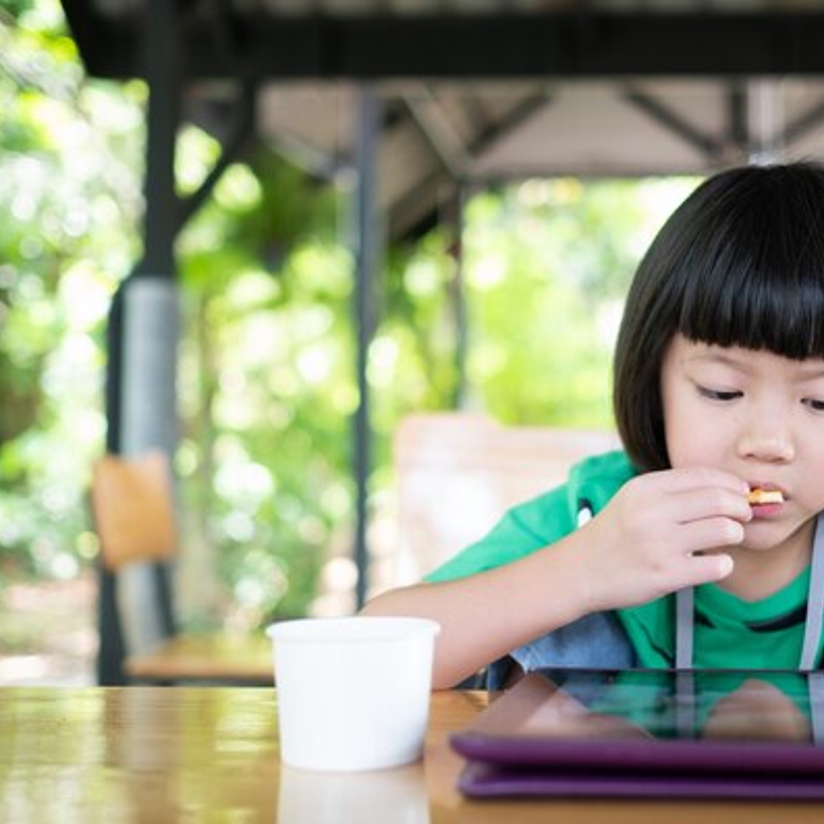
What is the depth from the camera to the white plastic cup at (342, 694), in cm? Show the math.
Opposite edges: (266, 630), (439, 630)
Physical size across the line of sight ≈ 8.8 cm
Apparent size = 439 - 266 = 173 px
Focal length ≈ 1390 px
Distance from the camera = focal length * physical size / apparent size = 1390 * 8.8 / 173 = 70.7 cm
